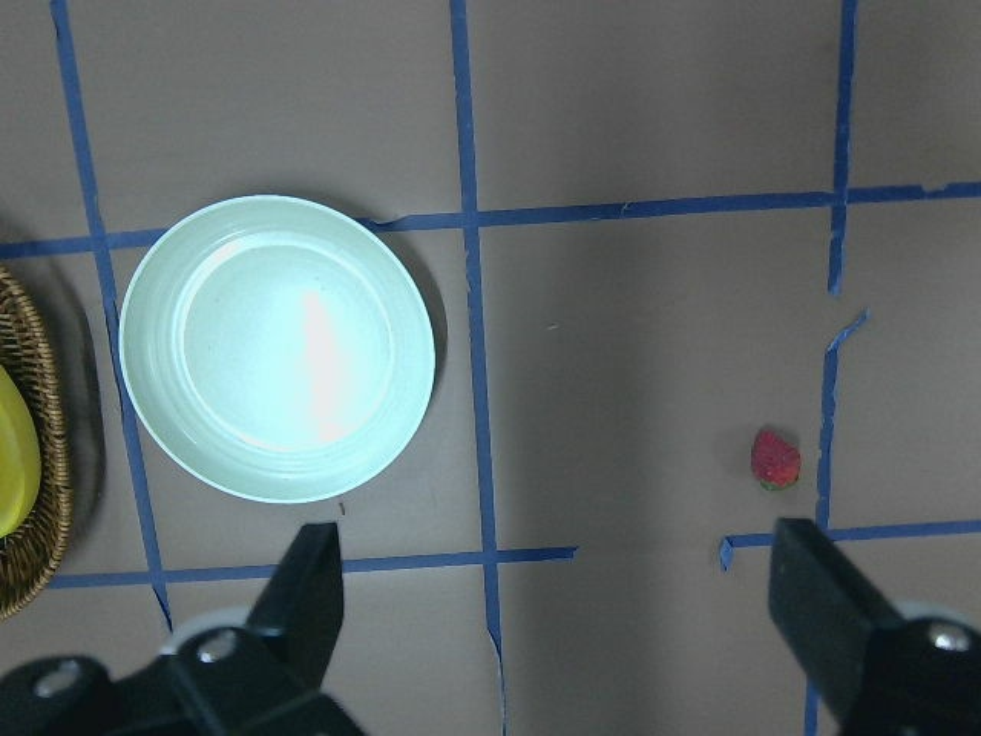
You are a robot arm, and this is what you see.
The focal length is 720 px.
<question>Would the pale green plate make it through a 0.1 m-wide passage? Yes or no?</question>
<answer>No.</answer>
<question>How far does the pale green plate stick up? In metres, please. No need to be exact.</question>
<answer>Its top is 0.02 m up.</answer>
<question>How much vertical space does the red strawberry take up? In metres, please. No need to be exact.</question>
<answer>It's 0.03 m tall.</answer>
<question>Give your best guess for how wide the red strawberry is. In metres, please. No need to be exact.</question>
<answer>Best guess: 0.03 m.</answer>
